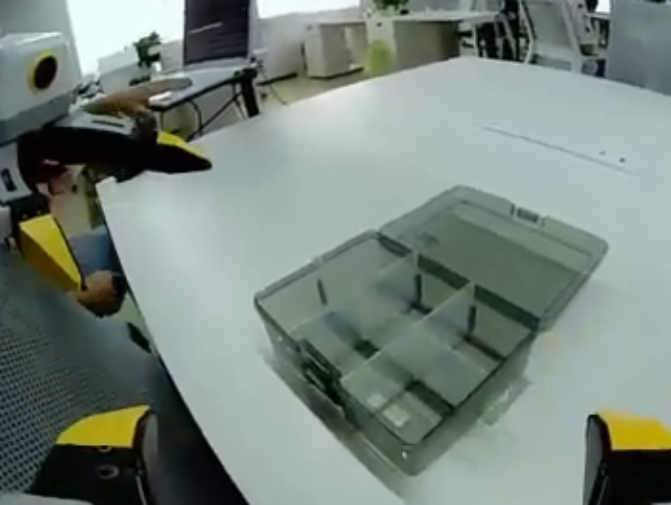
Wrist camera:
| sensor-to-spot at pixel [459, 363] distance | 26.3 centimetres. |
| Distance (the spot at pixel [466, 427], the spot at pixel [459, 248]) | 15.2 centimetres. |
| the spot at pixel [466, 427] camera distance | 21.8 centimetres. |
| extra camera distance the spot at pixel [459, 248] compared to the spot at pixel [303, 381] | 4.7 centimetres. |
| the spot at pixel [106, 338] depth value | 27.4 centimetres. |
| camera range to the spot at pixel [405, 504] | 19.0 centimetres. |
